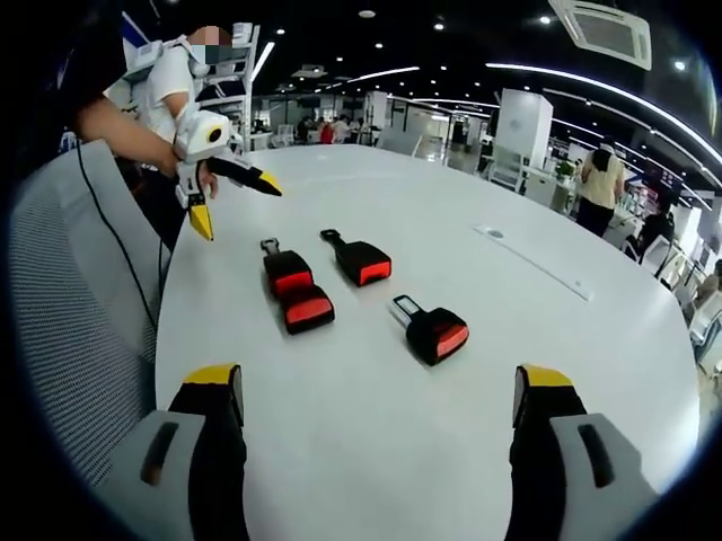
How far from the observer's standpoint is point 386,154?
125.2 centimetres

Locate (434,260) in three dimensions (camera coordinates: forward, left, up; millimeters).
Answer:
(383, -107, 13)

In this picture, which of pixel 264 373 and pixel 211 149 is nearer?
pixel 264 373

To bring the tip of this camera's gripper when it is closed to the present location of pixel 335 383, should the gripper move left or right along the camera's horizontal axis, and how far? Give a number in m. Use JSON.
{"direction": "left", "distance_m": 0.034}

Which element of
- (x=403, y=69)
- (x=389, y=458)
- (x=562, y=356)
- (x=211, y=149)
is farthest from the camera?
(x=403, y=69)

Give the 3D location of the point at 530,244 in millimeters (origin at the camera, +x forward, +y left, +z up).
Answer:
(504, -406, 63)

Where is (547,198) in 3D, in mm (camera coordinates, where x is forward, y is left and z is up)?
(3026, -2933, 1155)

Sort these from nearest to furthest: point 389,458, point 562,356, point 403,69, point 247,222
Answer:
point 389,458
point 562,356
point 247,222
point 403,69

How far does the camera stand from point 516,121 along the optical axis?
11.311 ft

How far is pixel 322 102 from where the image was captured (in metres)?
5.879

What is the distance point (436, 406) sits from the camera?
0.581ft

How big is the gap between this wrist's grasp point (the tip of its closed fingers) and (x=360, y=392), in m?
0.075

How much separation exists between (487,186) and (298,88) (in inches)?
285.59

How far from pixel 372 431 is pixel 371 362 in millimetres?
70

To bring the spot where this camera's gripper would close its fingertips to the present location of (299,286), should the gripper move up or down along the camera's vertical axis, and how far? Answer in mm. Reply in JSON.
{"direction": "up", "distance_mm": 42}

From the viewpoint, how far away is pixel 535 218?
72.4cm

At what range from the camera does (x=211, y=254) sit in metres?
0.341

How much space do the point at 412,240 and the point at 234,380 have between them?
0.389m

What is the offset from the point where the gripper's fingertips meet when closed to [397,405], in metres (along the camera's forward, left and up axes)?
(0.052, -0.020, -0.053)

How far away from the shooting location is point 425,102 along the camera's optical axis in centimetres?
597.7

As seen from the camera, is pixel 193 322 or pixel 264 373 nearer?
pixel 264 373

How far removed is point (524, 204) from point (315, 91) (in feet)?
24.473

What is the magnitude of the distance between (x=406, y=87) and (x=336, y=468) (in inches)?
318.58

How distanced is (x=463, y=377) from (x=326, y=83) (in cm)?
803.9

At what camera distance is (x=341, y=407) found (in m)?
0.171

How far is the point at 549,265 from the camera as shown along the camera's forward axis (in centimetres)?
42.0

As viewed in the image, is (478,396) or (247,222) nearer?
(478,396)
